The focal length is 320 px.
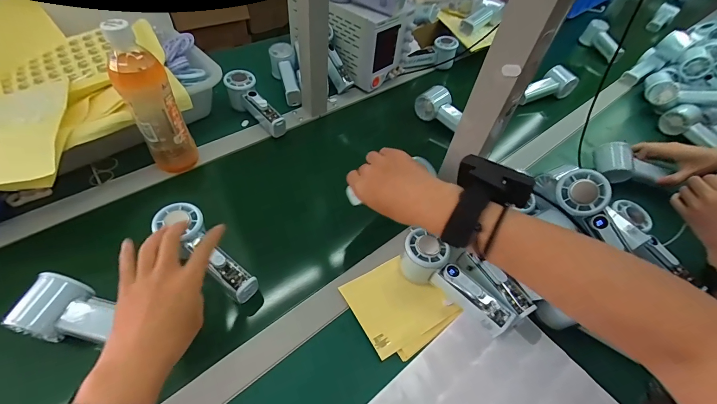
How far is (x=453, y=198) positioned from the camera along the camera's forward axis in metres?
0.307

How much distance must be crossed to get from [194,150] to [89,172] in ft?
0.538

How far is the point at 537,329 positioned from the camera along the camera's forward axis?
1.340ft

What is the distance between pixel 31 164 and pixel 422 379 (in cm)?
52.1

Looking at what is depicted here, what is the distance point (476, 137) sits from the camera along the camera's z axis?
0.358 metres

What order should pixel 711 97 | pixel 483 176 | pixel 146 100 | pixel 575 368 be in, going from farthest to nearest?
1. pixel 711 97
2. pixel 146 100
3. pixel 575 368
4. pixel 483 176

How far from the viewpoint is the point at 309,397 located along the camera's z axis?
1.275 feet

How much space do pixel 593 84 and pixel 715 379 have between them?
0.925 metres

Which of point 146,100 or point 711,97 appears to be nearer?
point 146,100

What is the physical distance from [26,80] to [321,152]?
2.000 feet

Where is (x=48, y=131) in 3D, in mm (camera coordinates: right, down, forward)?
(-402, -92, 420)

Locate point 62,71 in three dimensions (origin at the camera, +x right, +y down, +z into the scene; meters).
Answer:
(-0.470, -0.206, 0.513)

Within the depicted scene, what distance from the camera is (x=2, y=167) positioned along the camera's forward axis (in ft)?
1.228

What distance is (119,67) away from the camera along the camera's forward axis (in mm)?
391

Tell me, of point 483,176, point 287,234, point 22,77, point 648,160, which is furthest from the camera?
point 287,234

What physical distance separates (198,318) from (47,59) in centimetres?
52.5

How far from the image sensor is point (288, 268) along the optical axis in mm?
1134

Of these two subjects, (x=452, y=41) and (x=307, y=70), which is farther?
(x=452, y=41)

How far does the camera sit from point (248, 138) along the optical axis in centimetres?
59.8

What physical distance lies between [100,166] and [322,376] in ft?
1.556

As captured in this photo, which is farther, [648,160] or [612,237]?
[648,160]

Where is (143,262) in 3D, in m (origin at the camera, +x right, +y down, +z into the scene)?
(-0.212, 0.060, 0.319)

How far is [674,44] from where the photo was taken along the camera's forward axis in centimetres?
80.1
